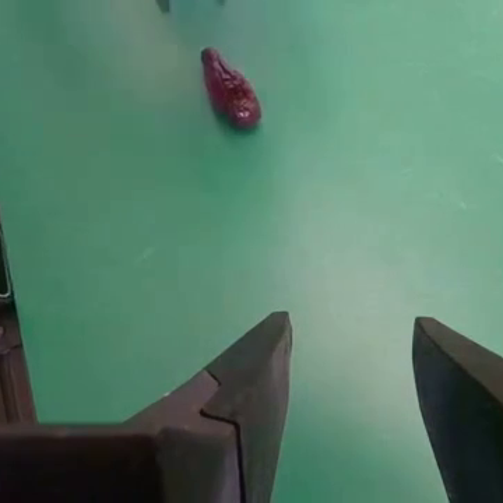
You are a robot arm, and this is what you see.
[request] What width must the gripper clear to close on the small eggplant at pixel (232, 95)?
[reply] 2.2 cm.
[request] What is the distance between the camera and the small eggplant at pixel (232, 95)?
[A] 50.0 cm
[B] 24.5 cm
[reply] [B]
